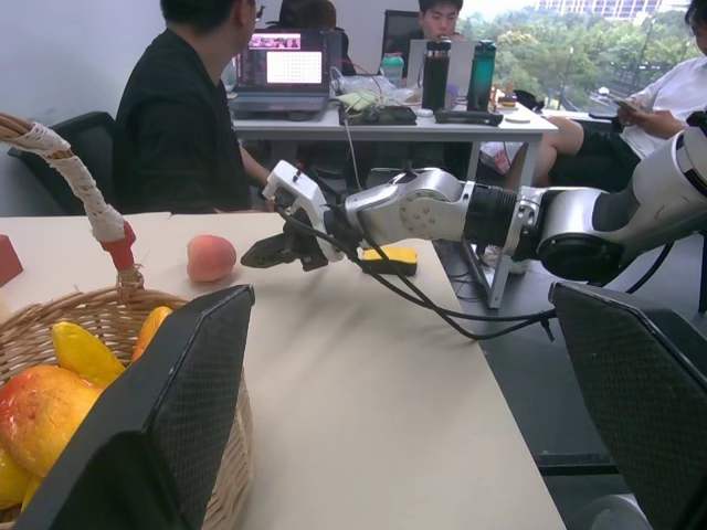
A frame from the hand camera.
Tell me if the yellow-and-black sponge at (404, 260) is nearer to the camera than 30 centimeters.
no
depth from camera for the spot at (445, 324)
(Unit: centimetres)
47.1
Say whether the spot at (146, 329) is located less than 71 centimeters from the camera that shot this.
yes
how far away is the spot at (443, 515) from the camera in this shot
(Unit: centimetres)
29.9
